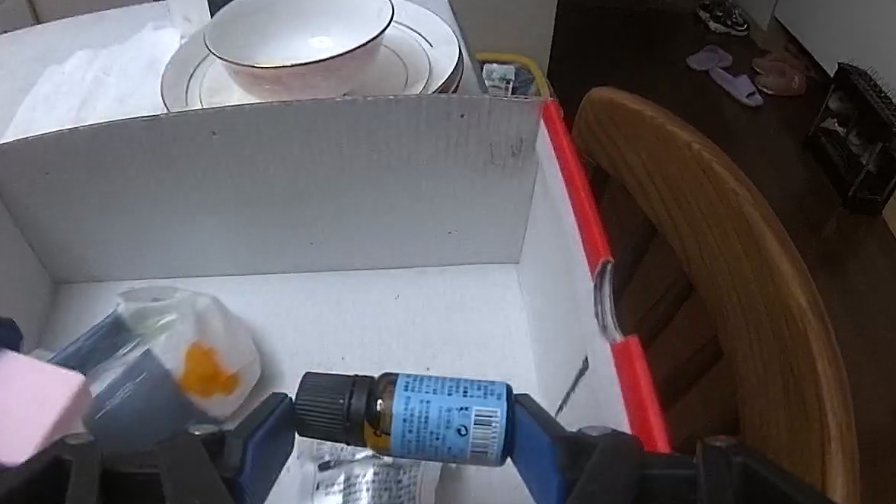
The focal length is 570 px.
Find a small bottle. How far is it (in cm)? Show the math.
Pixel: (421, 417)
Opposite edges: (400, 457), (407, 374)
Apparent size = √((407 − 400)² + (457 − 374)²) = 83 px
Physical size ≈ 2.2 cm
Depth = focal length × physical size / apparent size = 570 × 2.2 / 83 = 15.1 cm
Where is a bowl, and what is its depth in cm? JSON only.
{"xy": [298, 39], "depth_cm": 34.7}
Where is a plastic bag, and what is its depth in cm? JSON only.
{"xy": [171, 362], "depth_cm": 21.6}
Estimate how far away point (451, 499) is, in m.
0.227
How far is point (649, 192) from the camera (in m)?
0.372
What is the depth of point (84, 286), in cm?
30.0
